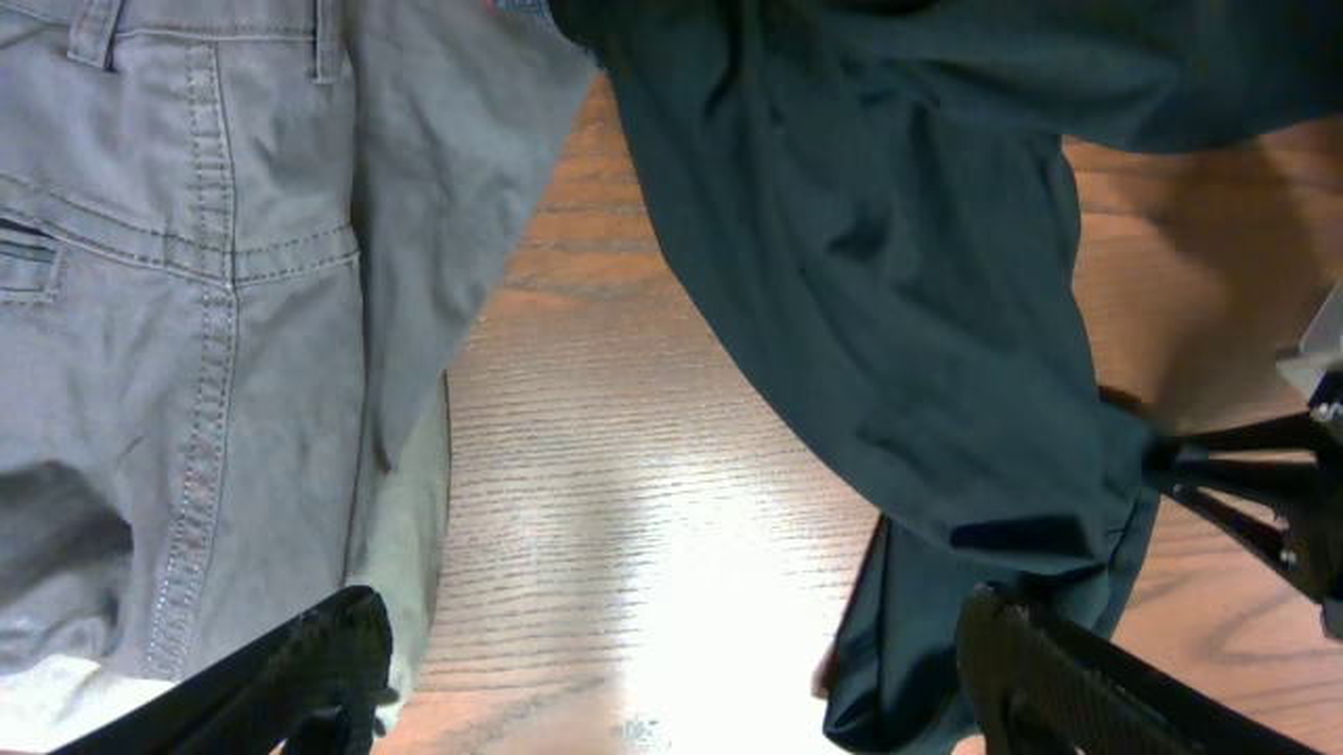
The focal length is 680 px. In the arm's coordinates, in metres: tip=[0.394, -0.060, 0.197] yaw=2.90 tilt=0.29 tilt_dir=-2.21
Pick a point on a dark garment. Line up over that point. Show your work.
Dark garment: at (846, 126)
Spot straight below the gripper: (620, 365)
Offset right in the picture ≈ 0.091 m
Offset up in the picture ≈ 0.099 m
Picture right, in the arm's axes = (cos(yaw), sin(yaw)) = (cos(2.90), sin(2.90)) = (-0.971, 0.239)
Picture up, in the arm's axes = (-sin(yaw), cos(yaw)) = (-0.239, -0.971)
Move = offset right × picture right + offset up × picture up = 0.091 × (-0.971, 0.239) + 0.099 × (-0.239, -0.971) = (-0.112, -0.074) m
New position = tip + move = (0.394, -0.060) + (-0.112, -0.074) = (0.282, -0.134) m
Length of the move = √((-0.112)² + (-0.074)²) = 0.134 m
Lined up to begin with (within 0.02 m)? 0.134 ≥ 0.02, so no
